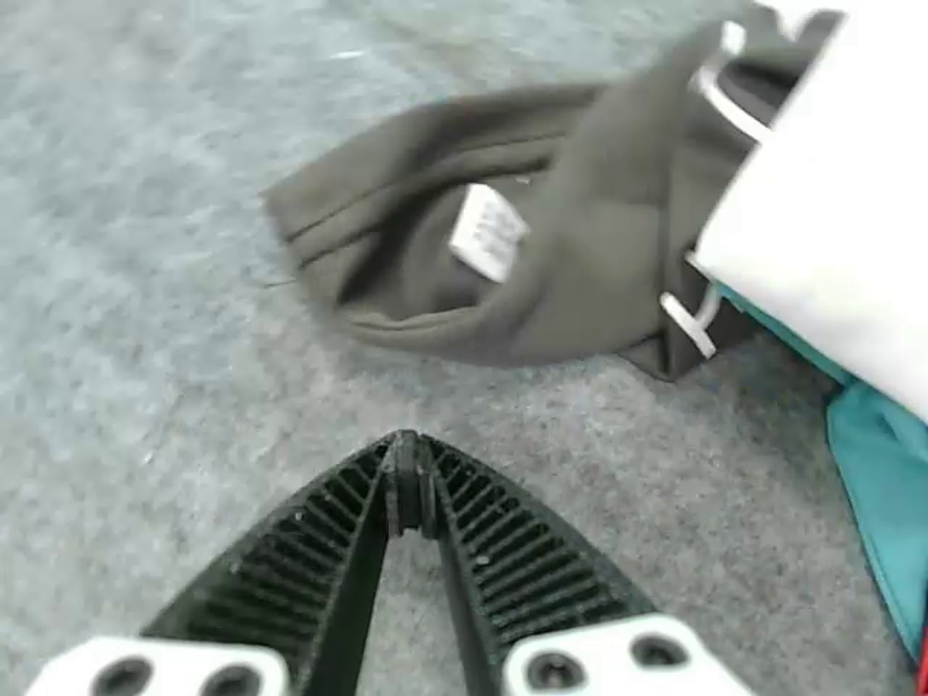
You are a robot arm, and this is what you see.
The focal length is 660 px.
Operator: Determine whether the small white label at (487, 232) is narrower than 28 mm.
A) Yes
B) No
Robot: A
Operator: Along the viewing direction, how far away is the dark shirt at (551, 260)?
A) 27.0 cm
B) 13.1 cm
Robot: B
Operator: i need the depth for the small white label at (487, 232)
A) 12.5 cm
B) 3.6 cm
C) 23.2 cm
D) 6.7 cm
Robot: A
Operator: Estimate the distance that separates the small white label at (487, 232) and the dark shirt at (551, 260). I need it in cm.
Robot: 1.5 cm
